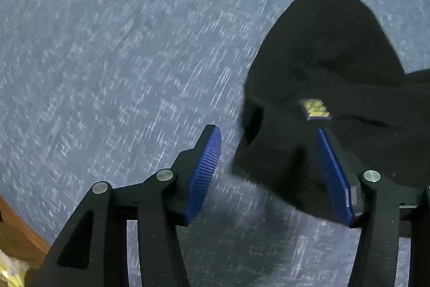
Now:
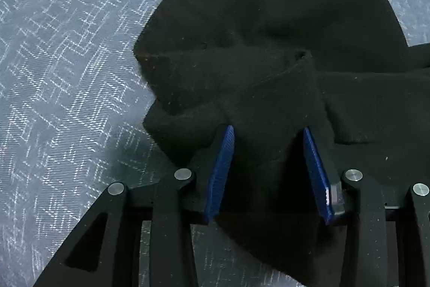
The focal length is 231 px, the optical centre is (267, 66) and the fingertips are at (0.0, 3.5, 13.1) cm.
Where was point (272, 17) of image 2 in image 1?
[320, 58]
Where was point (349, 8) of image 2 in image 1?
[365, 49]
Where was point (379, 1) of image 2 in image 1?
[384, 44]
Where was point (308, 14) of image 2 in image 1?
[340, 54]
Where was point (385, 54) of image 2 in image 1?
[389, 76]
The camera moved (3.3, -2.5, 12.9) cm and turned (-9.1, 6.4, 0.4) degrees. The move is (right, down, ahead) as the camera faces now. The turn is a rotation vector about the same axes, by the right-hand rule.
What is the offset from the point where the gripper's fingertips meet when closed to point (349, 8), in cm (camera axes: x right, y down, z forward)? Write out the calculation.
In image 1: (365, 49)
Lens distortion: too large to triangulate
Depth by eye ≈ 20.0 cm
Right of the camera ≈ 7.7 cm
Down from the camera ≈ -5.5 cm
From the fingertips = (right, down, depth) - fingertips = (7.7, -5.5, 20.0) - (0.0, 3.5, 13.1) = (7.7, -9.0, 6.9) cm
Between the fingers? no
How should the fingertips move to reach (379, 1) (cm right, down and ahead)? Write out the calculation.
In image 1: (384, 44)
Lens distortion: too large to triangulate
Depth by eye ≈ 20.1 cm
Right of the camera ≈ 11.1 cm
Down from the camera ≈ -6.4 cm
From the fingertips = (right, down, depth) - fingertips = (11.1, -6.4, 20.1) - (0.0, 3.5, 13.1) = (11.1, -9.9, 7.0) cm
Between the fingers? no
